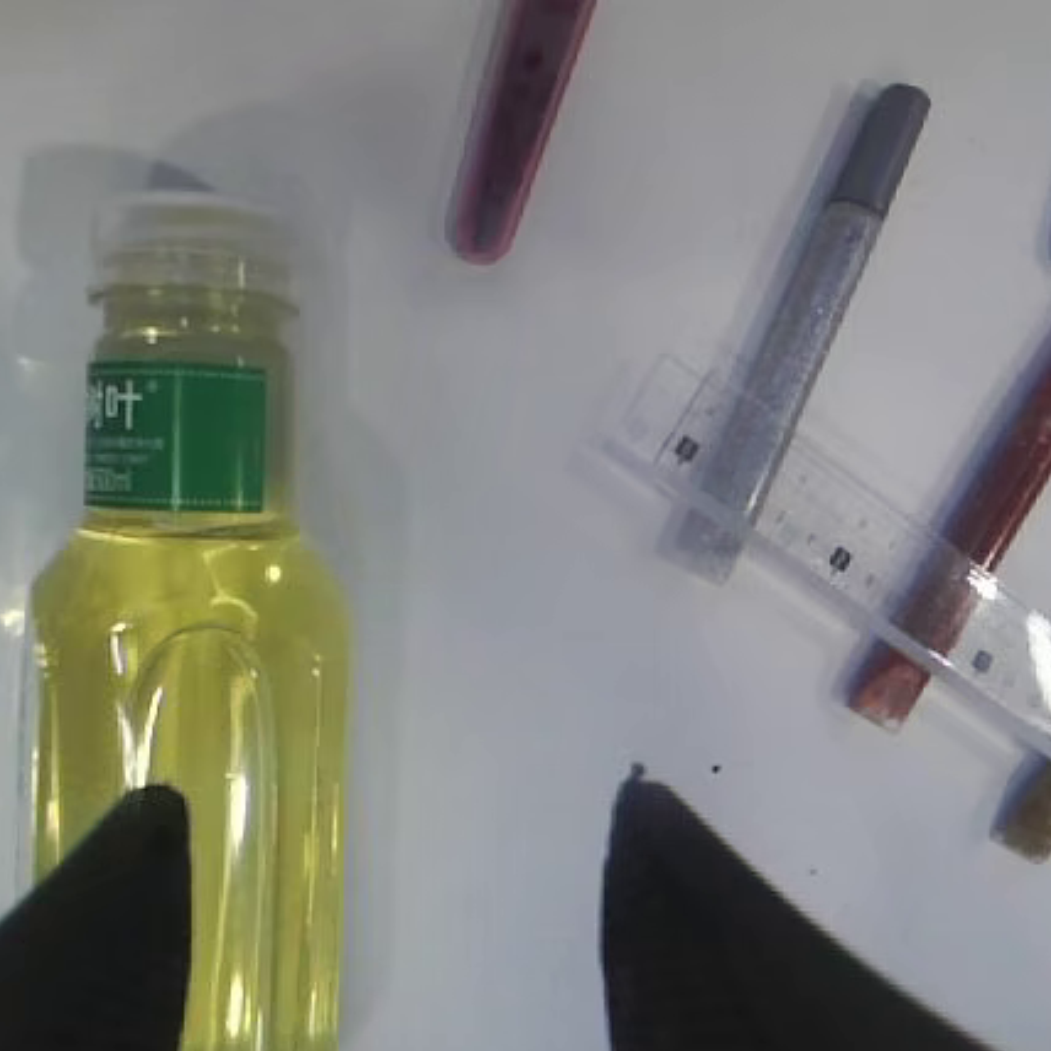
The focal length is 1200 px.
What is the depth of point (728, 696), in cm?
30.8
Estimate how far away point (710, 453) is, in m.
0.295
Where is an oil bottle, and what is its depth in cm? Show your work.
Location: (185, 740)
Opposite edges: (30, 686), (347, 686)
Apparent span = 347 − 30 = 317 px
Actual span ≈ 6.3 cm
Depth = focal length × actual span / apparent span = 1200 × 6.3 / 317 = 23.8 cm
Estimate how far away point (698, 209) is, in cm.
29.6
